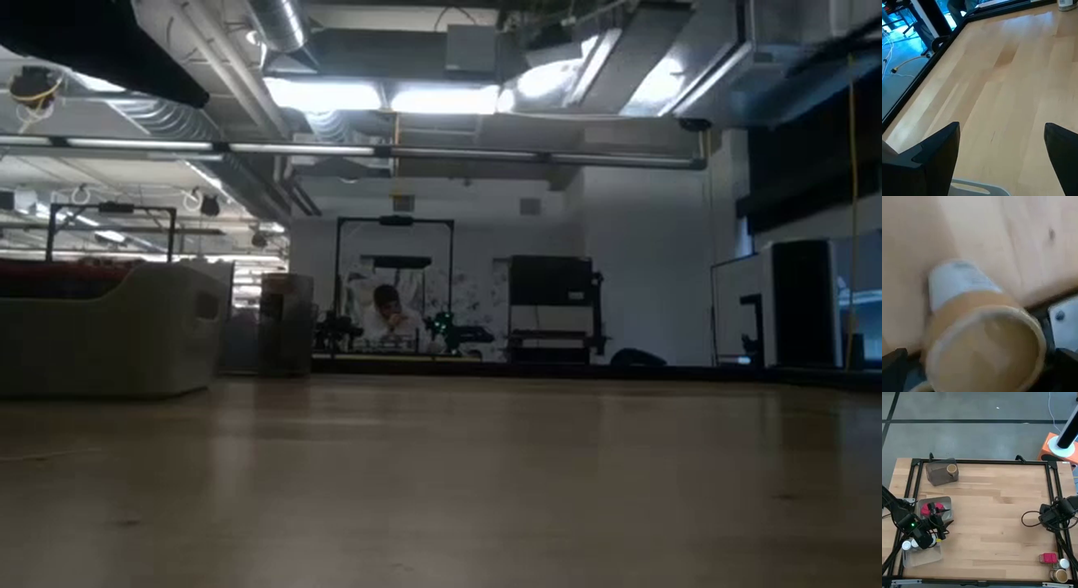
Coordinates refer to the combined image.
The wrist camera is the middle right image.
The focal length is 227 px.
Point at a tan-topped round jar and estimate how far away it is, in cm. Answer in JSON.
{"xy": [978, 352], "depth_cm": 10.7}
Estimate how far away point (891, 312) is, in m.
0.203
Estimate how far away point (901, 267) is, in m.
0.188
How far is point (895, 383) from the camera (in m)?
0.088
